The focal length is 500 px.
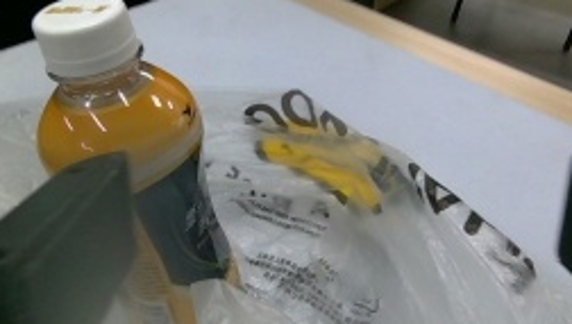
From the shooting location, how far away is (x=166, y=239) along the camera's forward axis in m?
0.20

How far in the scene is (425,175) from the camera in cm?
32.8

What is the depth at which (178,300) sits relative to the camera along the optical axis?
226 millimetres

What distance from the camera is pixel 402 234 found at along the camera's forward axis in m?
0.29

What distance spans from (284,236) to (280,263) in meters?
0.02

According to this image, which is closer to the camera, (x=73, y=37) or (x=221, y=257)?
(x=73, y=37)

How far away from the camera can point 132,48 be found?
6.42 inches

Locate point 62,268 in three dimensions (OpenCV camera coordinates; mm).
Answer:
(-31, 15, 69)

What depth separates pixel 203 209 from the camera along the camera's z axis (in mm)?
209

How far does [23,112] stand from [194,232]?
0.918ft

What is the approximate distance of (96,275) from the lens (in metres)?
0.08

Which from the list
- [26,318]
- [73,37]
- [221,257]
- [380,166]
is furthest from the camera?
[380,166]

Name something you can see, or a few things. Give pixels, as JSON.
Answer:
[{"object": "printed bag", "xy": [366, 291]}, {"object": "bottle", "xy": [128, 143]}]

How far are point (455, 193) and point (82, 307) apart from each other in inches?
11.12

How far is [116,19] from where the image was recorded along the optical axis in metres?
0.15

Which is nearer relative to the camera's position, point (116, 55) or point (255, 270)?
point (116, 55)

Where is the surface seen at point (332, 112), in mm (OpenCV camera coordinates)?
(38, -41, 403)

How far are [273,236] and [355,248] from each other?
51 mm
